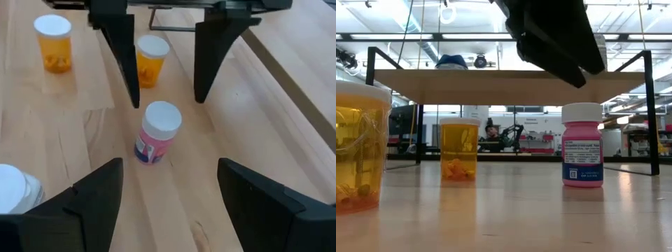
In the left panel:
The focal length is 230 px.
Compared with the fingertips, the white cap seen at (156, 133) sits off to the side by 0.005 m to the left.
Moving straight along its axis, the tool tip reaches the level of the white cap seen at (156, 133) after 0.110 m.
